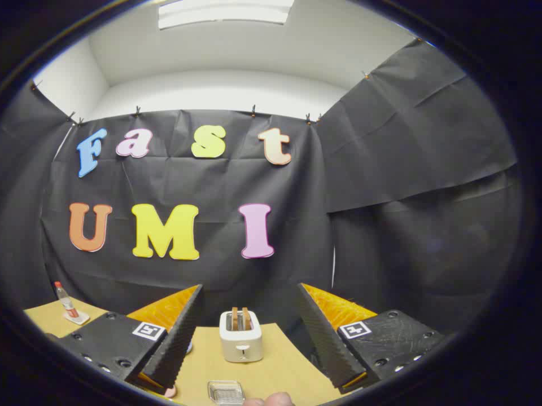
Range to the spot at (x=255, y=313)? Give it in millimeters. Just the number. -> 769
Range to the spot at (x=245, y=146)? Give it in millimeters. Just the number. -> 1004
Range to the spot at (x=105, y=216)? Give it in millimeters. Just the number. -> 639
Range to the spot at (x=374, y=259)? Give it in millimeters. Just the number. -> 616
